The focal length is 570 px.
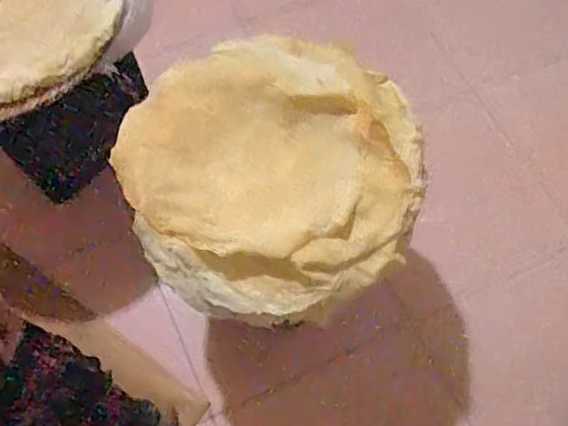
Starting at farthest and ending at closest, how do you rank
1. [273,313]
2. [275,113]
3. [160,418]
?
[160,418] → [275,113] → [273,313]

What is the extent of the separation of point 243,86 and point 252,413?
66.0cm

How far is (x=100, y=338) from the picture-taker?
116.6cm

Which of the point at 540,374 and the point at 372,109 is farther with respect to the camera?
the point at 540,374

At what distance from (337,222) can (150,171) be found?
28.8 cm

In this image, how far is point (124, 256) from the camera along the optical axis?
4.066 ft

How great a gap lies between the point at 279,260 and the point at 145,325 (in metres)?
0.543

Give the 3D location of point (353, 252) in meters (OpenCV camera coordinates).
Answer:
(0.099, 0.056, 0.804)

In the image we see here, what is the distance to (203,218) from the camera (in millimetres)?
826

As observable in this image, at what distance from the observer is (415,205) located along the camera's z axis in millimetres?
838

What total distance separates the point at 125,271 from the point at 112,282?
0.036 m

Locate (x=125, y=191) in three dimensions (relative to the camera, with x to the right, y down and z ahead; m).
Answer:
(-0.228, -0.031, 0.829)

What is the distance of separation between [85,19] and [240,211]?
0.441m

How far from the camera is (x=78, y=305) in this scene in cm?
120.3

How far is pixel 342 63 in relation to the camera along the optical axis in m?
0.876

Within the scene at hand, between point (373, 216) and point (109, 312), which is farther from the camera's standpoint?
point (109, 312)

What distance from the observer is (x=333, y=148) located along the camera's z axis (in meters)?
0.873

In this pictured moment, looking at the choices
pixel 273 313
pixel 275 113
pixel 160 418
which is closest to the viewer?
pixel 273 313

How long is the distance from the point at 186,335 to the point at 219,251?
481mm

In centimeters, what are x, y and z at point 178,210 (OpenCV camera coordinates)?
(-15.3, -0.3, 82.8)

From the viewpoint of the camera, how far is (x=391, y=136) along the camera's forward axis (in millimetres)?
855

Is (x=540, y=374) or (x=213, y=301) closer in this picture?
(x=213, y=301)

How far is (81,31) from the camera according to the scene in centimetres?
96.0
